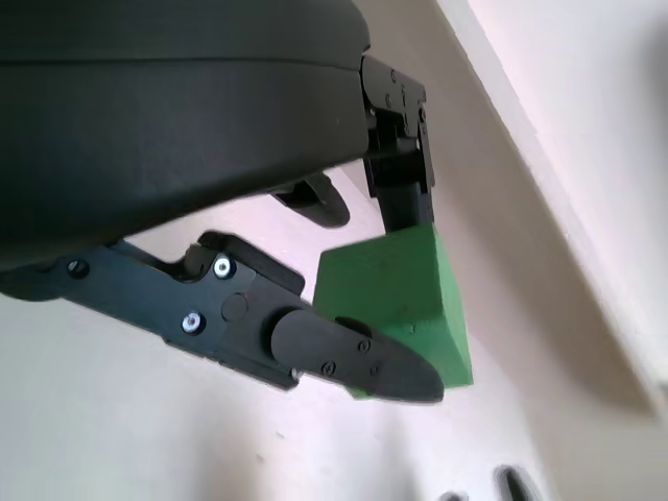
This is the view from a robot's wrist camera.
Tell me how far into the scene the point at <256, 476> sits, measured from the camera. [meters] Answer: 0.229 m
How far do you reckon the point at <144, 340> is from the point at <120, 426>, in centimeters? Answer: 4.2 cm
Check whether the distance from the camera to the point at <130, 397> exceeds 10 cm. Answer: yep
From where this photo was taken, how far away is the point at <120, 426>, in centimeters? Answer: 18.6 cm
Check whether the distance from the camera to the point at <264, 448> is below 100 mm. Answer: nope
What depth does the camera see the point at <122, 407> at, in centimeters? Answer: 19.0 cm
